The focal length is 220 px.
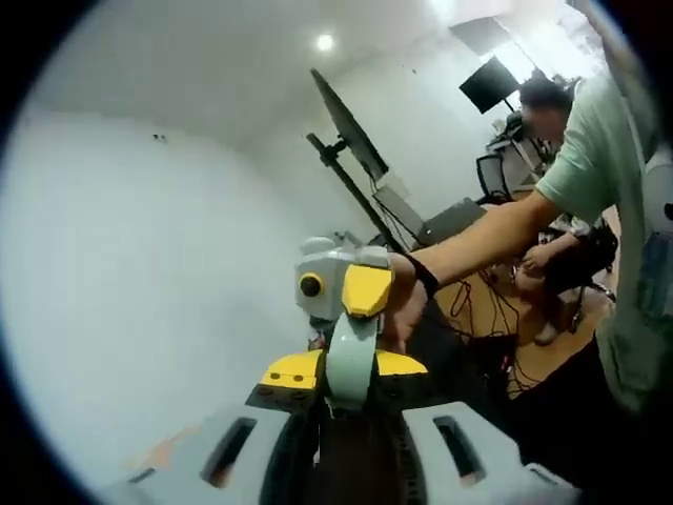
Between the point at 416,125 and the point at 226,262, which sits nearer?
the point at 226,262

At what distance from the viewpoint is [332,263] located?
21.1 centimetres

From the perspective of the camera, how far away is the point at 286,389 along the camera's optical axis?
2.80 inches

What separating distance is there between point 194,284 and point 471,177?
2.703m

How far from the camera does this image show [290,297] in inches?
53.80

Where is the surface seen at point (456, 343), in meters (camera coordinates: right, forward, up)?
(0.269, 0.434, -0.210)

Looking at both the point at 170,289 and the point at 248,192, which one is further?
the point at 248,192

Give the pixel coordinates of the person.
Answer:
(615, 200)

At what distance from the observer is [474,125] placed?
6.341ft

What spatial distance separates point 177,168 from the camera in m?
1.021

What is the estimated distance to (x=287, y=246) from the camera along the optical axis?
1784mm

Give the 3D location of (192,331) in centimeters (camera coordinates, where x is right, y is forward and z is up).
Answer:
(-52.6, 62.5, -28.1)

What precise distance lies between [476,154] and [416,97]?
37.15 inches

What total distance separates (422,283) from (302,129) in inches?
94.85

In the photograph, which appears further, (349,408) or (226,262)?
(226,262)

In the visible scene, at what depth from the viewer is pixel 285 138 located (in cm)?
218.2

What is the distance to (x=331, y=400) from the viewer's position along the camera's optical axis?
0.290ft

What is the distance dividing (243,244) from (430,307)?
1095 mm
